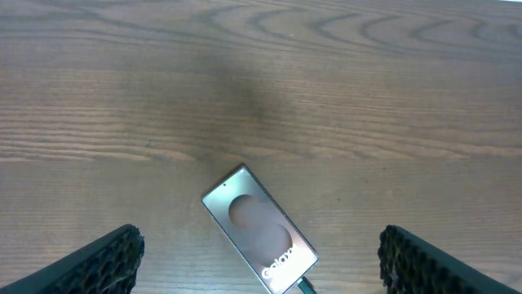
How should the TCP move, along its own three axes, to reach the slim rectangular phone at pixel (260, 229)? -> Left by 0.3 centimeters, down by 18.1 centimeters, forward by 19.9 centimeters.
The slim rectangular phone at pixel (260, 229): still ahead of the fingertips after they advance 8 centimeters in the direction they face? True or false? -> True.
